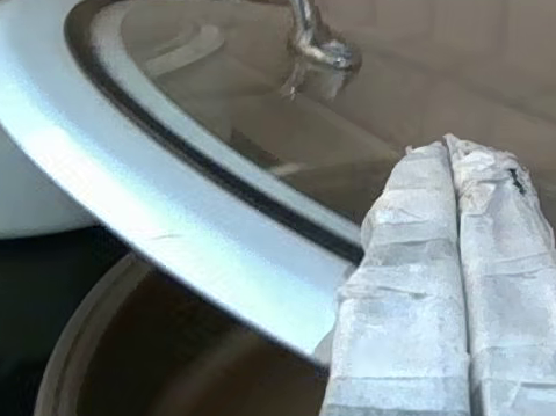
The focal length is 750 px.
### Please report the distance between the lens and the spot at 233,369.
~0.394 m

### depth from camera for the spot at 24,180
~0.546 m

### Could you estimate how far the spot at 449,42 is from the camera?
~0.558 m

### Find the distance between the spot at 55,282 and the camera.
~0.547 m

